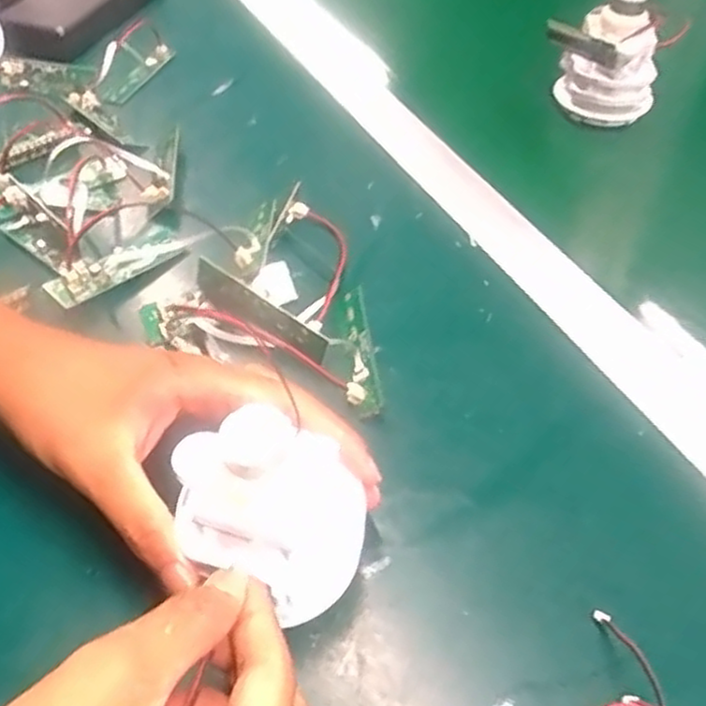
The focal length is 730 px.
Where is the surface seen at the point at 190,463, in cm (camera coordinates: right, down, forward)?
(-6.0, 4.1, 27.1)

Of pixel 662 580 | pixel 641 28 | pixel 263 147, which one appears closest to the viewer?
pixel 662 580

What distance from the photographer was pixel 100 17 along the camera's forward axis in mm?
596

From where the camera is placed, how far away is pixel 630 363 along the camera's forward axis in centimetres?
42.9

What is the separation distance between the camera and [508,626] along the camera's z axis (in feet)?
0.935

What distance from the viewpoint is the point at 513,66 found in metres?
0.605

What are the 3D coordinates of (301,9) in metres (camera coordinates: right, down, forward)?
(-0.075, -0.497, 1.062)

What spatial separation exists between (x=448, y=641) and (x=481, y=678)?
0.018 metres

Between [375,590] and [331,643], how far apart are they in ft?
0.091

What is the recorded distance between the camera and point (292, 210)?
441mm

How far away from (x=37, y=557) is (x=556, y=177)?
1.668 ft

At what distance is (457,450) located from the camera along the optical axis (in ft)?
1.105

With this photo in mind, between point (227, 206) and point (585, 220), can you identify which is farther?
point (585, 220)

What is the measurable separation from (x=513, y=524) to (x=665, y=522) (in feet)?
0.213

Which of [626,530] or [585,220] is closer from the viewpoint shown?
[626,530]

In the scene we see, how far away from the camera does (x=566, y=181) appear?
625 mm

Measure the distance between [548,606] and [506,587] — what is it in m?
0.018

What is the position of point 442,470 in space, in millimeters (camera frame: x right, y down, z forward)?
(41, 53, 331)

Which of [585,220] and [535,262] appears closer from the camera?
[535,262]

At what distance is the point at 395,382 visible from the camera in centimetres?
36.2

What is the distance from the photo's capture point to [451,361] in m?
0.369

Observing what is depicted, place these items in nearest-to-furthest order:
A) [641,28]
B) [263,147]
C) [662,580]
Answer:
[662,580] < [641,28] < [263,147]
